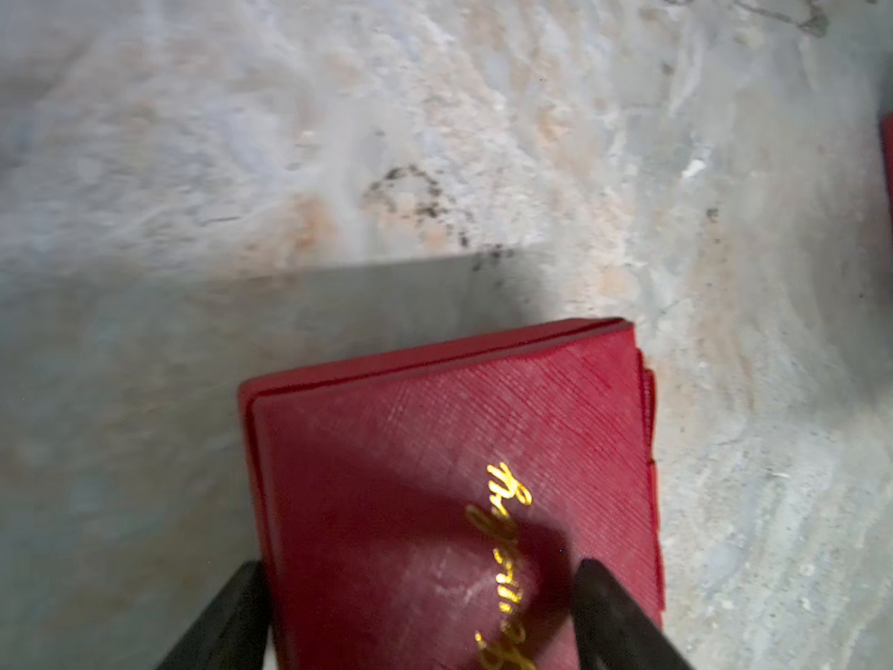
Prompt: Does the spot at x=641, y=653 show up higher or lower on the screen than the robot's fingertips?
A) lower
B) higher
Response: A

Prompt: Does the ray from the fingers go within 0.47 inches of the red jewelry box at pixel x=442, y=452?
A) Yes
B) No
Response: B

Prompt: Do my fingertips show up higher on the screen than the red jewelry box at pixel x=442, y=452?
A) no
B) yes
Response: A

